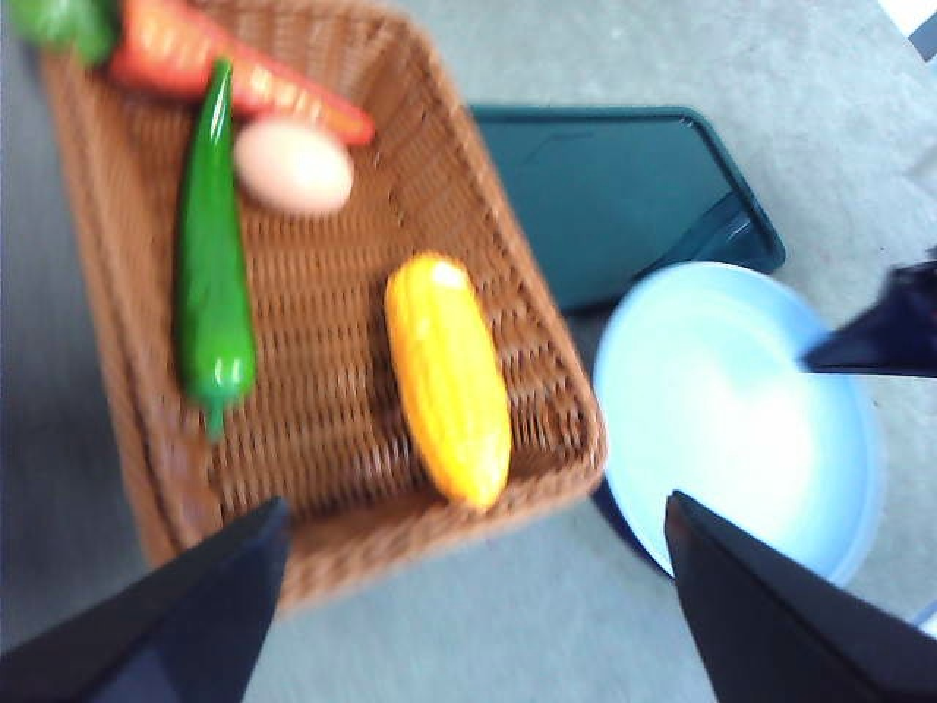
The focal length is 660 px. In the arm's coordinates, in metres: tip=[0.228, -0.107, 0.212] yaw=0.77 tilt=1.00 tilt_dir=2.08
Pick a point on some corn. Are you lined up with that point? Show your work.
Corn: pixel (454, 394)
Spot straight below the gripper: (311, 673)
Error right in the picture ~ 0.032 m
Error up in the picture ~ 0.094 m
Picture right, in the arm's axes = (cos(yaw), sin(yaw)) = (cos(0.77), sin(0.77)) = (0.718, 0.696)
Picture up, in the arm's axes = (-sin(yaw), cos(yaw)) = (-0.696, 0.718)
Move = error right * picture right + error up * picture up = 0.032 * (0.718, 0.696) + 0.094 * (-0.696, 0.718) = (-0.042, 0.090) m
Goal = tip + move = (0.228, -0.107) + (-0.042, 0.090) = (0.186, -0.017) m
Length of the move = sqrt((-0.042)**2 + 0.090**2) = 0.099 m
Lined up (within 0.02 m)? 0.099 >= 0.02, so no
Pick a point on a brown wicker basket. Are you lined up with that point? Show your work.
Brown wicker basket: pixel (316, 438)
Spot straight below the gripper: (311, 673)
Error right in the picture ~ -0.014 m
Error up in the picture ~ 0.097 m
Picture right, in the arm's axes = (cos(yaw), sin(yaw)) = (cos(0.77), sin(0.77)) = (0.718, 0.696)
Picture up, in the arm's axes = (-sin(yaw), cos(yaw)) = (-0.696, 0.718)
Move = error right * picture right + error up * picture up = -0.014 * (0.718, 0.696) + 0.097 * (-0.696, 0.718) = (-0.078, 0.060) m
Goal = tip + move = (0.228, -0.107) + (-0.078, 0.060) = (0.150, -0.047) m
Length of the move = sqrt((-0.078)**2 + 0.060**2) = 0.098 m
Lined up (within 0.02 m)? 0.098 >= 0.02, so no
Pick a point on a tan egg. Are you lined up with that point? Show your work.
Tan egg: pixel (295, 167)
Spot straight below the gripper: (311, 673)
Error right in the picture ~ -0.047 m
Error up in the picture ~ 0.216 m
Picture right, in the arm's axes = (cos(yaw), sin(yaw)) = (cos(0.77), sin(0.77)) = (0.718, 0.696)
Picture up, in the arm's axes = (-sin(yaw), cos(yaw)) = (-0.696, 0.718)
Move = error right * picture right + error up * picture up = -0.047 * (0.718, 0.696) + 0.216 * (-0.696, 0.718) = (-0.184, 0.122) m
Goal = tip + move = (0.228, -0.107) + (-0.184, 0.122) = (0.044, 0.015) m
Length of the move = sqrt((-0.184)**2 + 0.122**2) = 0.221 m
Lined up (within 0.02 m)? 0.221 >= 0.02, so no
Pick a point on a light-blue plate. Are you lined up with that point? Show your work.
Light-blue plate: pixel (718, 416)
Spot straight below the gripper: (311, 673)
Error right in the picture ~ 0.240 m
Error up in the picture ~ 0.161 m
Picture right, in the arm's axes = (cos(yaw), sin(yaw)) = (cos(0.77), sin(0.77)) = (0.718, 0.696)
Picture up, in the arm's axes = (-sin(yaw), cos(yaw)) = (-0.696, 0.718)
Move = error right * picture right + error up * picture up = 0.240 * (0.718, 0.696) + 0.161 * (-0.696, 0.718) = (0.060, 0.283) m
Goal = tip + move = (0.228, -0.107) + (0.060, 0.283) = (0.288, 0.176) m
Length of the move = sqrt(0.060**2 + 0.283**2) = 0.289 m
Lined up (within 0.02 m)? 0.289 >= 0.02, so no
